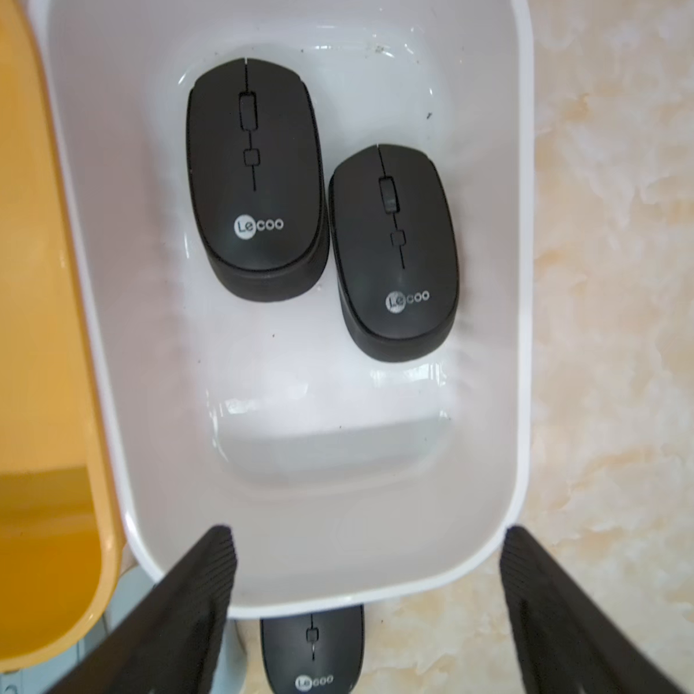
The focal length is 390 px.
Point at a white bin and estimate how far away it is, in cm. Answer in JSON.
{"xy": [523, 313], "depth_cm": 15.1}
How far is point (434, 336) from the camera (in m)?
0.185
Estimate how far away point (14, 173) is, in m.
0.174
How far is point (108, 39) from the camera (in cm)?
14.2
